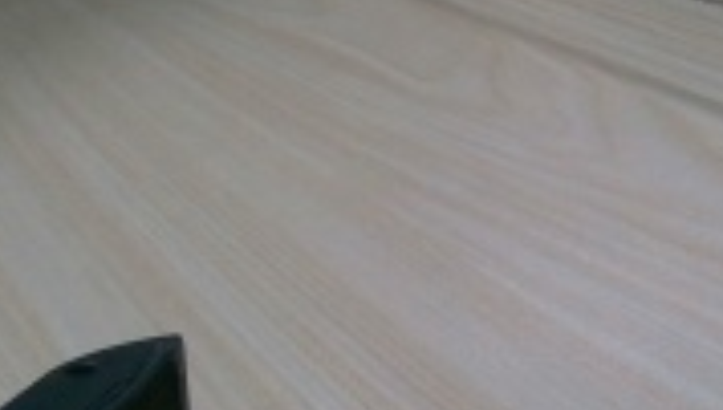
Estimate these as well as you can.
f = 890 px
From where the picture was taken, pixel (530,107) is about 24.3 cm away.
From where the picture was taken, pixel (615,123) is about 22.6 cm away.
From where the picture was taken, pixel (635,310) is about 17.5 cm away.
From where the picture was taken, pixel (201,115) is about 29.2 cm away.
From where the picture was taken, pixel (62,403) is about 8.0 cm away.
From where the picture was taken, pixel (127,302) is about 22.9 cm away.
